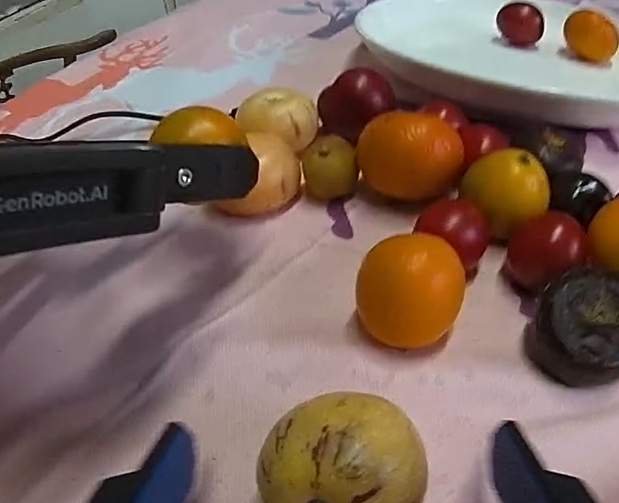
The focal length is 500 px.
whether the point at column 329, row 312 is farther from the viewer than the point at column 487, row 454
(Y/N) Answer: Y.
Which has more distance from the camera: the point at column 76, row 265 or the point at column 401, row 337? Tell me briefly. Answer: The point at column 76, row 265 is further away.
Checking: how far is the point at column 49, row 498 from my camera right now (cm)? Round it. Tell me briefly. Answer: The depth is 13 centimeters.
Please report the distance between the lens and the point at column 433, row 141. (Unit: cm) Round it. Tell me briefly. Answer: 20 centimeters, roughly.
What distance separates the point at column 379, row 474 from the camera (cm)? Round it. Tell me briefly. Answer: 10 centimeters from the camera.
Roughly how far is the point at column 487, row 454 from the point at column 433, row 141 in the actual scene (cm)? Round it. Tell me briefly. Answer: Estimated: 13 centimeters.
